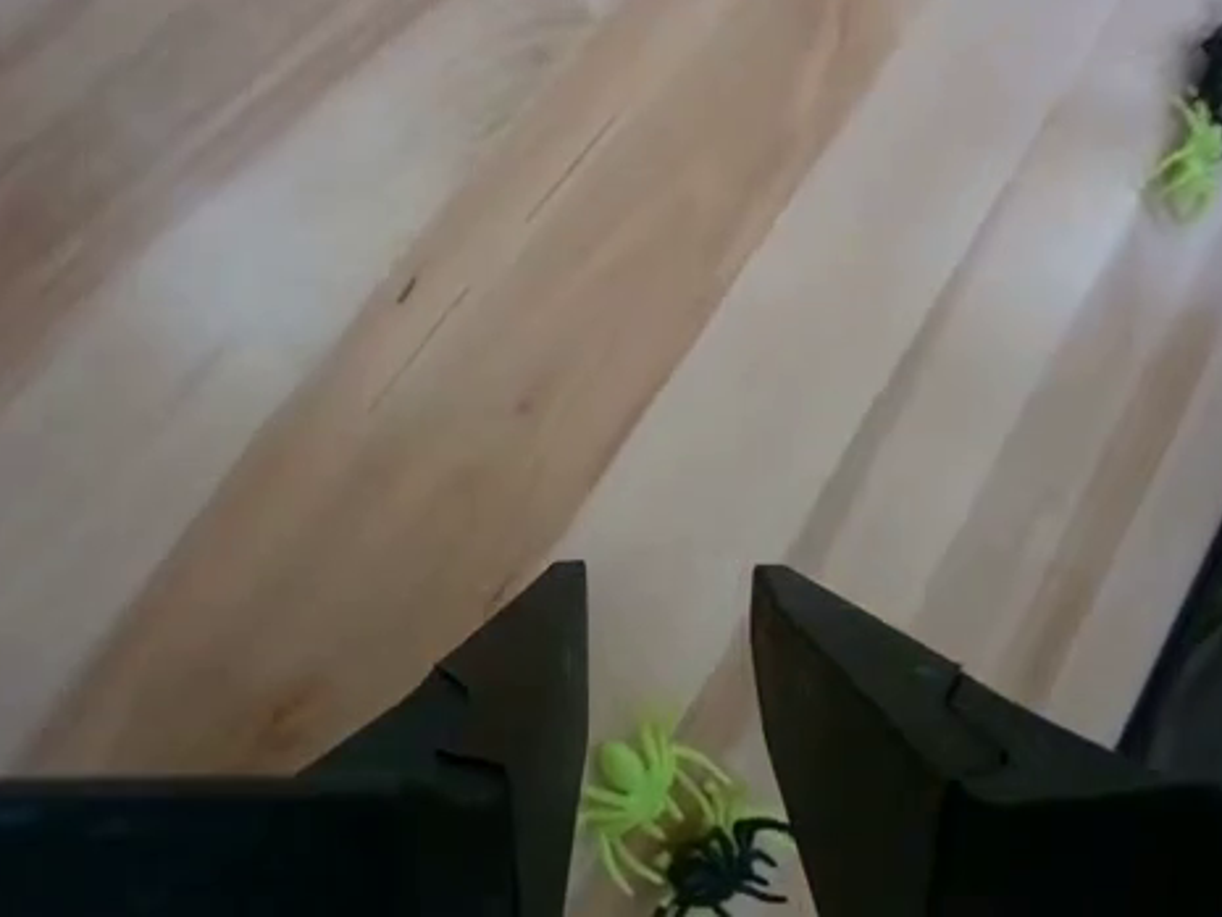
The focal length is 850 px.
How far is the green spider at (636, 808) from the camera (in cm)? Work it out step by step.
Actual size ≈ 2.2 cm
Opposite edges: (602, 859), (679, 744)
Size in the image = sqrt((679 - 602)^2 + (859 - 744)^2) = 138 px
Distance from the camera = focal length * actual size / size in the image = 850 * 2.2 / 138 = 13.6 cm
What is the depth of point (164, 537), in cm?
9.0
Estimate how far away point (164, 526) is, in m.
0.090
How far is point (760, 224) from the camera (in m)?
0.132
